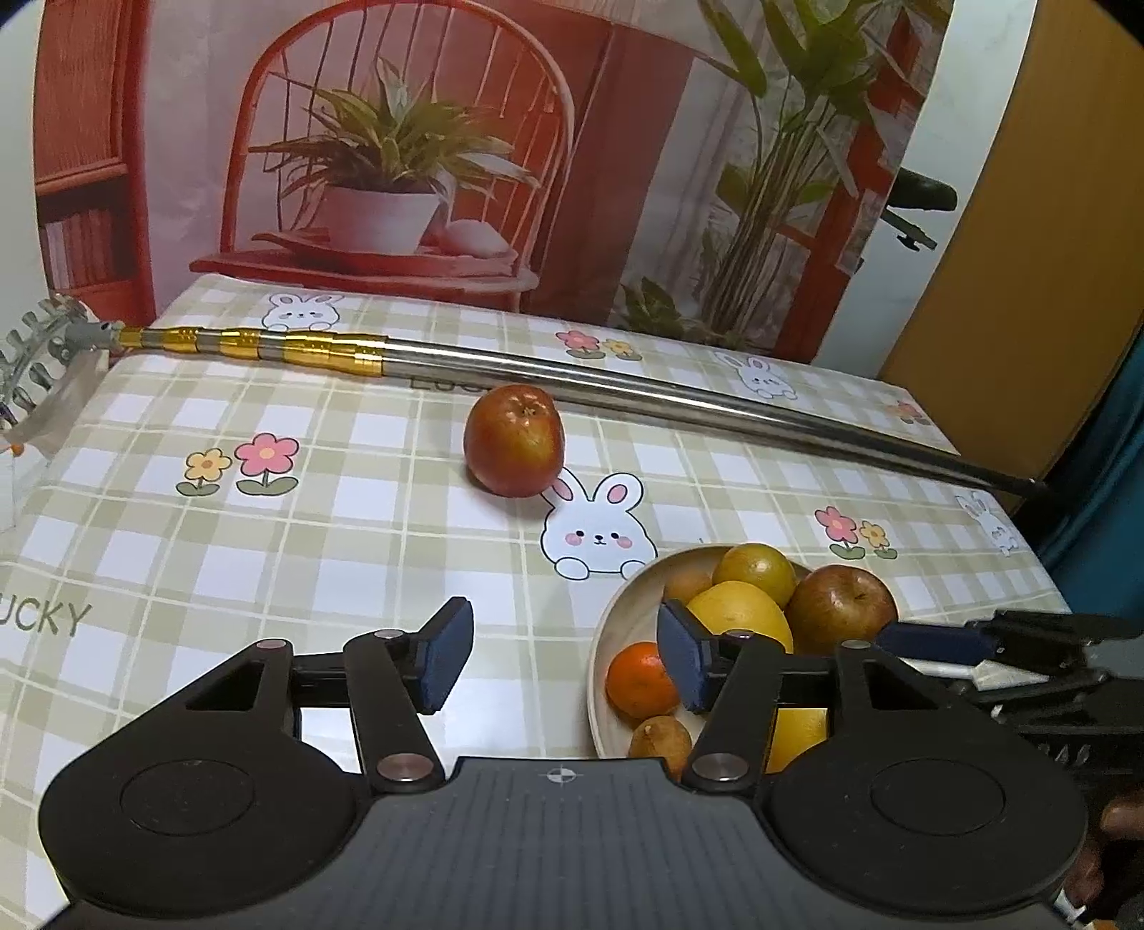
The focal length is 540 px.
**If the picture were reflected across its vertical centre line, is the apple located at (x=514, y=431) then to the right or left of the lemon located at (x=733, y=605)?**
right

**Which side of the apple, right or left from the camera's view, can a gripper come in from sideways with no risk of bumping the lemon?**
left

